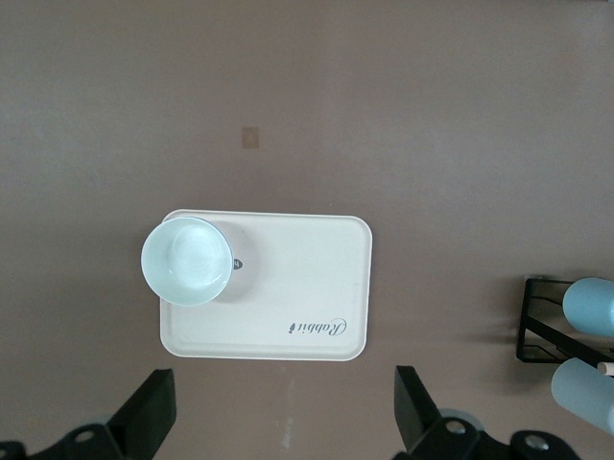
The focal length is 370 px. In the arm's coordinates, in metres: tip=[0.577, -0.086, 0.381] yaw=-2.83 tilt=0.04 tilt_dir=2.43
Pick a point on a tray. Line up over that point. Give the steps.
Tray: at (288, 287)
Spot straight below the gripper: (297, 243)
Gap right in the picture ~ -0.015 m
Gap up in the picture ~ -0.068 m
Picture right, in the arm's axes = (cos(yaw), sin(yaw)) = (cos(-2.83), sin(-2.83)) = (-0.952, -0.307)
Picture up, in the arm's axes = (-sin(yaw), cos(yaw)) = (0.307, -0.952)
Move = gap right * picture right + gap up * picture up = -0.015 * (-0.952, -0.307) + (-0.068) * (0.307, -0.952) = (-0.007, 0.069) m
Target = tip + move = (0.577, -0.086) + (-0.007, 0.069) = (0.570, -0.017) m
Distance to move = sqrt((-0.007)**2 + 0.069**2) = 0.069 m
Lined up to begin with (within 0.02 m)? 0.069 >= 0.02, so no
